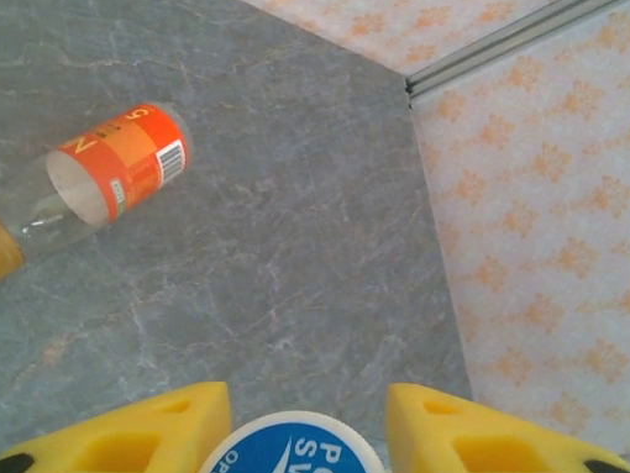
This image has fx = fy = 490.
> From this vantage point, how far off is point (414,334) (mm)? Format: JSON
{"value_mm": 626}
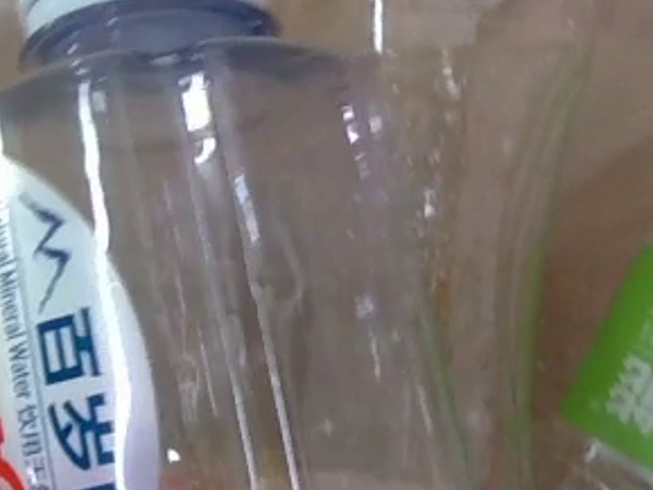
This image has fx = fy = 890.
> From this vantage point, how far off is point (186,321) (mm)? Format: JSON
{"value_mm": 93}
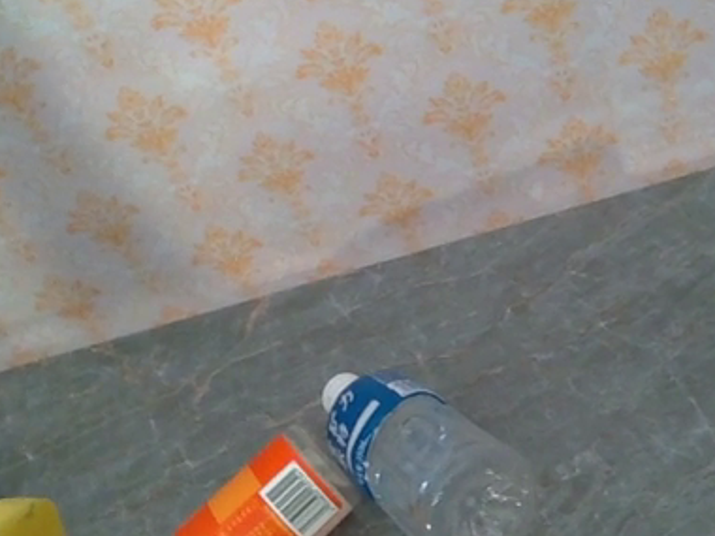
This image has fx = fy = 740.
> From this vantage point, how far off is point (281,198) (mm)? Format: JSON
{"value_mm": 564}
